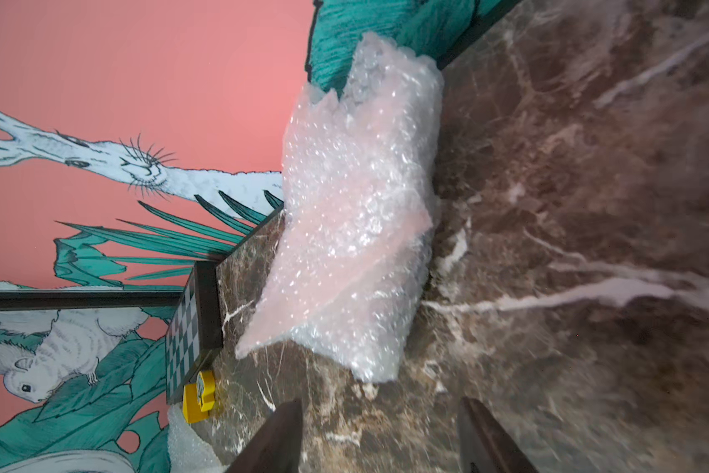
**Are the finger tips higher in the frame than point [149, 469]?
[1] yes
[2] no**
1

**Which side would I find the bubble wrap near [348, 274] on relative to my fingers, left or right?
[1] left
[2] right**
1

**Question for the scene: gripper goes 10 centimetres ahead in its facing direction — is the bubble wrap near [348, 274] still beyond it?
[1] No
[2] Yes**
1

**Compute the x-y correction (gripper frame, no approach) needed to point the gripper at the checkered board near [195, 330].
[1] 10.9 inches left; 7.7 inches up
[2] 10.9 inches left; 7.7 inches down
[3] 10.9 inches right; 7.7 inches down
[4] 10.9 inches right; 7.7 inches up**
2

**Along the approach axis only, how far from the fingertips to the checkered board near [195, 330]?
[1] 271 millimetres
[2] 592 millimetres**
1

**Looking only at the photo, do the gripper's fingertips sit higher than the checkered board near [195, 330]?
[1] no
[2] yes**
1

